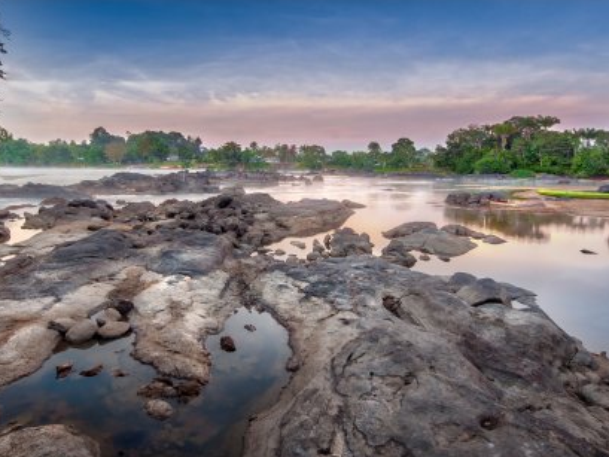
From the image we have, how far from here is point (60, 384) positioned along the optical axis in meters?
7.10

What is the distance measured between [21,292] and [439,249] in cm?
1594

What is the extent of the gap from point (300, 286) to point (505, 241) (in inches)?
590

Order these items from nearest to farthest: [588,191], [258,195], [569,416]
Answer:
[569,416] < [258,195] < [588,191]

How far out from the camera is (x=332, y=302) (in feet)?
35.1

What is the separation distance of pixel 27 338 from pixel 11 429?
2.91 meters

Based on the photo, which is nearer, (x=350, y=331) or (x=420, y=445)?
(x=420, y=445)

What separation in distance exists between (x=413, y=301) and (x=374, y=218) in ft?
69.7

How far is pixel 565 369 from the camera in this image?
315 inches

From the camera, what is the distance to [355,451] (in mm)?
5089

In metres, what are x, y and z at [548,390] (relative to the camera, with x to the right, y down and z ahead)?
(3.75, 2.52, 6.86)

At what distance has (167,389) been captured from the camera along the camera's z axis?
6999 mm

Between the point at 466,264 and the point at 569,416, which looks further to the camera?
the point at 466,264

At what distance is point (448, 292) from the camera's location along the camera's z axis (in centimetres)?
1054

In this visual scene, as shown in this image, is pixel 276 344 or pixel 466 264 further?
pixel 466 264

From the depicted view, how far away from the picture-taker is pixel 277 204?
31.9m

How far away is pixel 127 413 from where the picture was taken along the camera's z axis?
638 cm

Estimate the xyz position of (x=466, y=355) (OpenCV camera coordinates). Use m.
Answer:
(2.78, 2.19, 7.54)

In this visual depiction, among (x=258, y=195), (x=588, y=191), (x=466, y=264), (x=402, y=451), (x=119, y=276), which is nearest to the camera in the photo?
(x=402, y=451)

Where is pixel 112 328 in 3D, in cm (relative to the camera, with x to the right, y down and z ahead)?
(-421, 218, 890)

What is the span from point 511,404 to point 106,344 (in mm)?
7522

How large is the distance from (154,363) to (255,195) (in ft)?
92.2

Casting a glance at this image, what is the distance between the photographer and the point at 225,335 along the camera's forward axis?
30.7ft
